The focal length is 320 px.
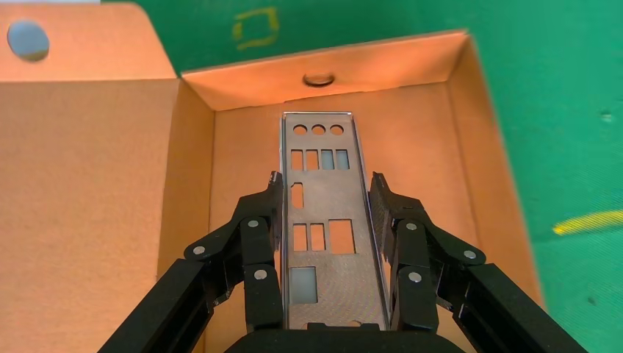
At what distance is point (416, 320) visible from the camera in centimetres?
8.3

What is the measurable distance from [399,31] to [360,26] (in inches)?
1.23

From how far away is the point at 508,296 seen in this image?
0.297 ft

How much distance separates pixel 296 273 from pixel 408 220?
0.06 metres

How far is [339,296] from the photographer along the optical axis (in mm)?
141

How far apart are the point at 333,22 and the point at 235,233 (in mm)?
209

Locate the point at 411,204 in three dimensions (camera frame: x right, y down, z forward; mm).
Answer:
(43, 11, 138)

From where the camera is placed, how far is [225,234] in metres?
0.12

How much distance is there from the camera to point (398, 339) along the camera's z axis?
72 millimetres

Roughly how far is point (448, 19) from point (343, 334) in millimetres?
258

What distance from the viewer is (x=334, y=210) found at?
0.17 meters

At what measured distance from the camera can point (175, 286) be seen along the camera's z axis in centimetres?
9.3

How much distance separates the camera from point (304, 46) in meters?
0.26

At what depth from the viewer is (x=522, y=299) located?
0.09 metres

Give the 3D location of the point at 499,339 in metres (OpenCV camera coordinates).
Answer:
(0.053, 0.045, 0.090)

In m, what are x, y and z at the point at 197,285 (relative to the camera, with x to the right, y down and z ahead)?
(-0.036, 0.033, 0.099)
